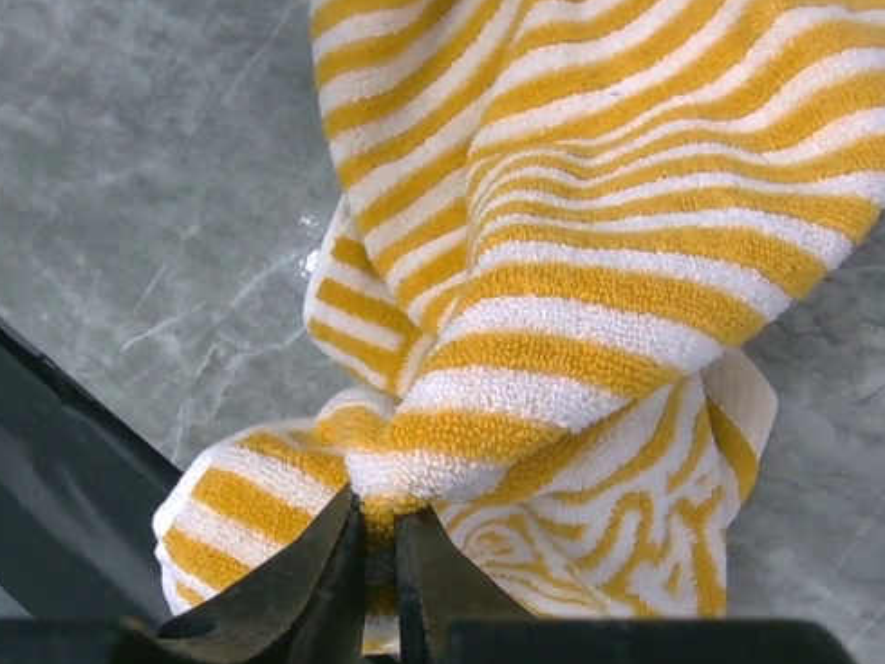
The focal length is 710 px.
How far ahead of your fingertips is the striped towel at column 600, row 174, counting only the way the gripper faces?
A. 9.1 centimetres
B. 18.1 centimetres
A
Gripper needs to go left or right to reach the striped towel?
A. right
B. left
A
